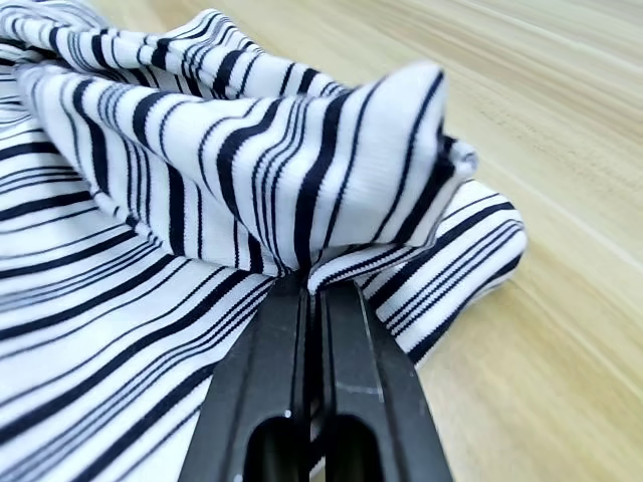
Checking: how far is pixel [278, 166] from my camera right now?
1) 14.5 cm 2) 7.1 cm 3) 20.6 cm 4) 10.1 cm
2) 7.1 cm
Checking: how far is pixel [418, 285] from my camera right now?
1) 6.4 cm 2) 9.5 cm
2) 9.5 cm
Checking: how far is pixel [599, 198] from my camera right now?
1) 19.9 cm 2) 13.9 cm 3) 28.6 cm 4) 9.7 cm
2) 13.9 cm
